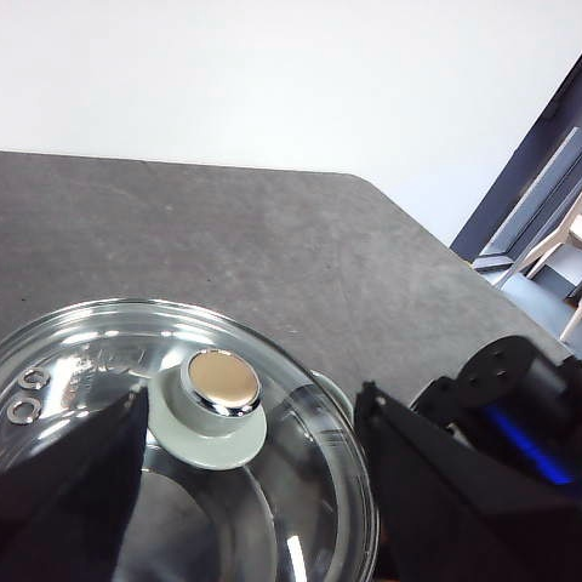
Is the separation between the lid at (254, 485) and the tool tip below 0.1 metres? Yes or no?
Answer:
no
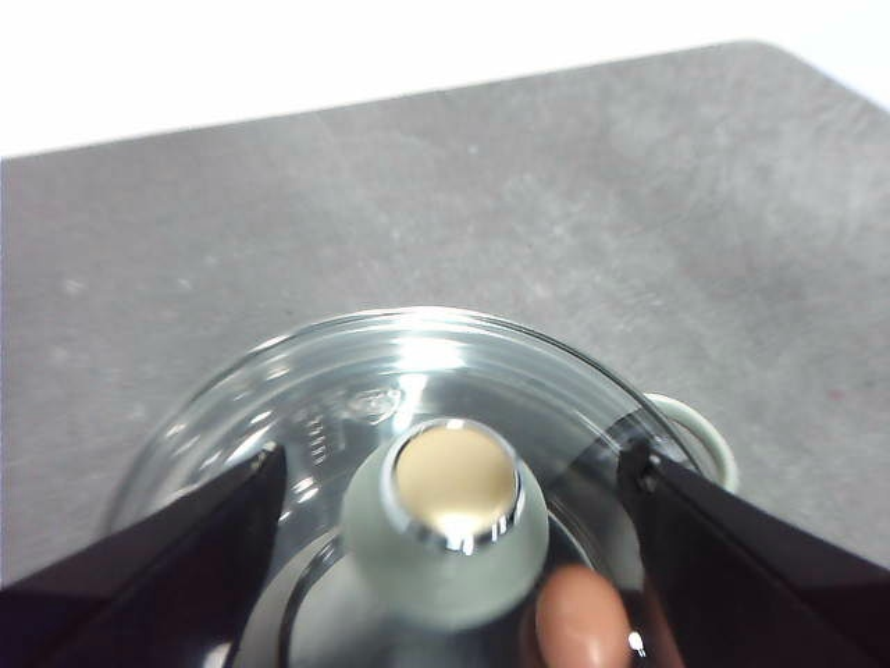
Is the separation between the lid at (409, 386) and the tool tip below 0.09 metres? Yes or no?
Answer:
no
